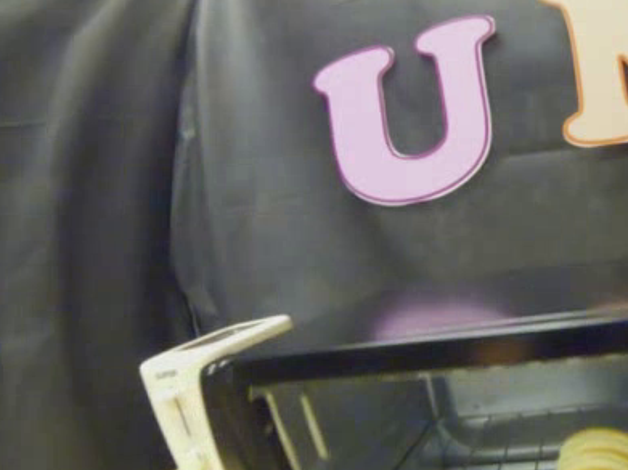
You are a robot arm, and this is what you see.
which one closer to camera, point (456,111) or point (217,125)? point (456,111)
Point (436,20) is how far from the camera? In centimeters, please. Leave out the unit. 73.9
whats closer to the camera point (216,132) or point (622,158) point (622,158)
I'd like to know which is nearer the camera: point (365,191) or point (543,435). point (543,435)
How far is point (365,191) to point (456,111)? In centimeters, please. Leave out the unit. 18.9
